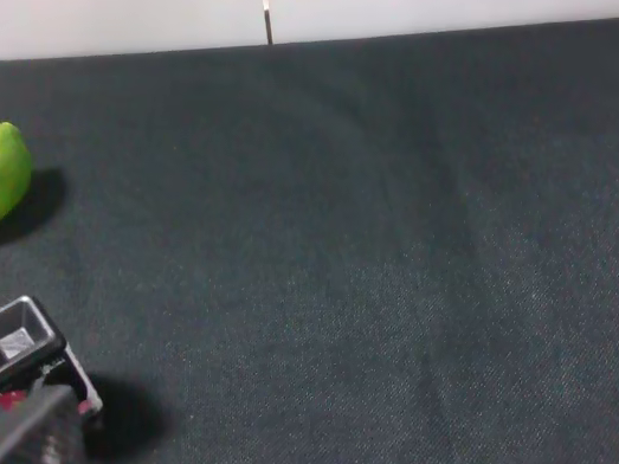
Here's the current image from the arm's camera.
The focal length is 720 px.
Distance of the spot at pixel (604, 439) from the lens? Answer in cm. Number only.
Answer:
39.3
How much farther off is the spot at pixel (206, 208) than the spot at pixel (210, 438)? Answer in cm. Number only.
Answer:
12.3
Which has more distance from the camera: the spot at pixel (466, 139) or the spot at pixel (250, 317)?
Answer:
spot at pixel (466, 139)
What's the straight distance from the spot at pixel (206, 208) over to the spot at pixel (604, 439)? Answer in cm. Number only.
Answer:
30.3
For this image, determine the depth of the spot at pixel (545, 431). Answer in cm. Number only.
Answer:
39.8
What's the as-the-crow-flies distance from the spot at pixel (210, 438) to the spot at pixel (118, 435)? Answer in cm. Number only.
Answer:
5.2
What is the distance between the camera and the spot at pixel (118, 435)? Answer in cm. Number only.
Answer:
41.0
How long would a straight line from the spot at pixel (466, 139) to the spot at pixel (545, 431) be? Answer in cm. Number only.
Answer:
25.1
